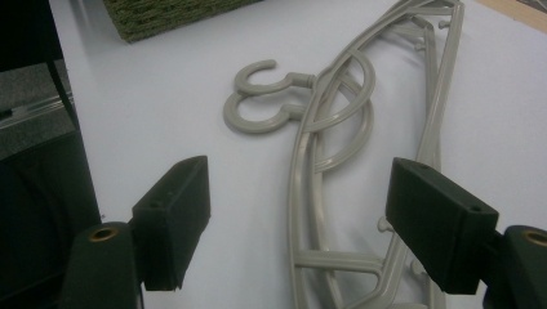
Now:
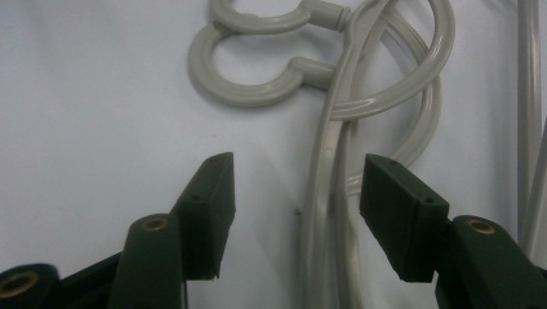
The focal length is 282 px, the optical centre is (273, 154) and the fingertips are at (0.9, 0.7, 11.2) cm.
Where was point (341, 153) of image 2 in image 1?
[310, 150]
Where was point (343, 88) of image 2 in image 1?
[310, 116]
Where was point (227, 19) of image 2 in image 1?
[245, 88]
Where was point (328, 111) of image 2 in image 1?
[300, 128]
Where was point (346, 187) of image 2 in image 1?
[313, 169]
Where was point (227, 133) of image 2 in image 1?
[245, 149]
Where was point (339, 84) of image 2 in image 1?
[307, 114]
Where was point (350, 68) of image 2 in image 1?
[314, 106]
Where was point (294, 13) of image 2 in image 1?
[283, 81]
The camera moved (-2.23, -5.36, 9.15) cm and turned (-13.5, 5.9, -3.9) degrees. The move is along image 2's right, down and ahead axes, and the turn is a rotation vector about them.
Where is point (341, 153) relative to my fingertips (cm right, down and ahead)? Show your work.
Match in image 1: (310, 150)
Lens distortion: small
With the camera's turn undone = (310, 150) rotated by (13.5, -5.9, 3.9) degrees = (284, 84)
Parallax in y = 84 - 153 = -69 px
Pixels from centre = 84 - 154 = -70 px
Depth = (focal length · move down - pixels from centre · move ahead) / parallax = (282 · (-5.36) - (-70) · 9.15) / (-69) = (-1511.52 - (-640.5)) / (-69) = -871.02 / (-69) = 12.6 cm
Right of the camera = (x - centre x) · depth / focal length = (341 - 273) · 12.6 / 282 = 3.0 cm
Down from the camera = (y - centre y) · depth / focal length = (153 - 154) · 12.6 / 282 = 0.0 cm
From the fingertips = (right, down, depth) - fingertips = (3.0, 0.0, 12.6) - (0.9, 0.7, 11.2) = (2.1, -0.7, 1.4) cm
Between the fingers? maybe
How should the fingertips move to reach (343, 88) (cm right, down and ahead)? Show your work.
Match in image 1: (310, 116)
Lens distortion: small
With the camera's turn undone = (310, 116) rotated by (13.5, -5.9, 3.9) degrees = (287, 47)
Parallax in x = 287 - 343 = -56 px
Pixels from centre = 287 - 273 = 14 px
Depth = (focal length · move right - pixels from centre · move ahead) / parallax = (282 · (-2.23) - 14 · 9.15) / (-56) = (-628.86 - 128.1) / (-56) = -756.96 / (-56) = 13.5 cm
Right of the camera = (x - centre x) · depth / focal length = (343 - 273) · 13.5 / 282 = 3.4 cm
Down from the camera = (y - centre y) · depth / focal length = (88 - 154) · 13.5 / 282 = -3.2 cm
From the fingertips = (right, down, depth) - fingertips = (3.4, -3.2, 13.5) - (0.9, 0.7, 11.2) = (2.5, -3.9, 2.3) cm
Between the fingers? no
